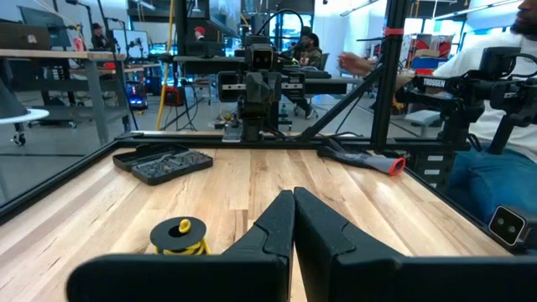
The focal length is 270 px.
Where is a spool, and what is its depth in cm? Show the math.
Position in the image: (178, 235)
Opposite edges: (150, 236), (204, 236)
Apparent size = 204 - 150 = 54 px
Real size ≈ 6.5 cm
Distance from the camera = focal length * real size / apparent size = 270 * 6.5 / 54 = 32.5 cm
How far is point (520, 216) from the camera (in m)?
0.362
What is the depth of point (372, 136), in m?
0.788
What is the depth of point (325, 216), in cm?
7.8
